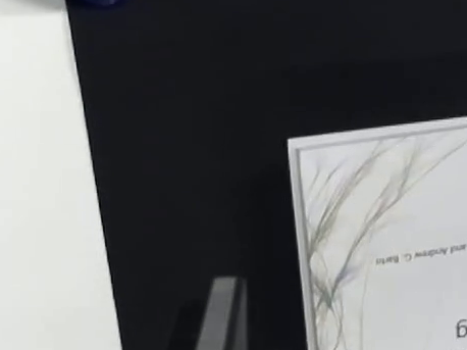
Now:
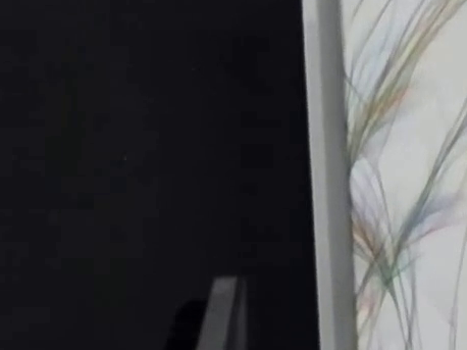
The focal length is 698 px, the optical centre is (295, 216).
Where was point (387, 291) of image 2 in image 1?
[329, 309]
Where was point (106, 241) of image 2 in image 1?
[200, 282]
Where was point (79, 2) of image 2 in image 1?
[182, 176]
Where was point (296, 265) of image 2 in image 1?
[292, 286]
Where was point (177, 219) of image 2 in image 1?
[233, 269]
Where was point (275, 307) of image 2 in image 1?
[282, 306]
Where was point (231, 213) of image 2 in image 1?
[259, 264]
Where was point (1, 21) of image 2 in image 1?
[149, 190]
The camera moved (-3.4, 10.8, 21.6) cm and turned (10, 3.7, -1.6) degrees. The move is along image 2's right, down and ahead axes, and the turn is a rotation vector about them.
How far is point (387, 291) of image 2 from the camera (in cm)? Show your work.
Same point in image 1: (329, 309)
Lens distortion: small
Corrected for the turn = (329, 309) rotated by (-10, -3.7, 1.6) degrees = (280, 437)
Parallax in y = 437 − 291 = 146 px
Pixels from centre = 437 − 216 = 221 px
Depth = (focal length × move down − pixels from centre × move ahead) ÷ parallax = (698 × 10.8 − 221 × 21.6) ÷ 146 = (7538.4 − 4773.6) ÷ 146 = 2764.8 ÷ 146 = 18.9 cm
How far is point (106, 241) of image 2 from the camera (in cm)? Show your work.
Same point in image 1: (200, 282)
Lens distortion: small
Corrected for the turn = (200, 282) rotated by (-10, -3.7, 1.6) degrees = (146, 406)
Parallax in y = 406 − 241 = 165 px
Pixels from centre = 406 − 216 = 190 px
Depth = (focal length × move down − pixels from centre × move ahead) ÷ parallax = (698 × 10.8 − 190 × 21.6) ÷ 165 = (7538.4 − 4104) ÷ 165 = 3434.4 ÷ 165 = 20.8 cm
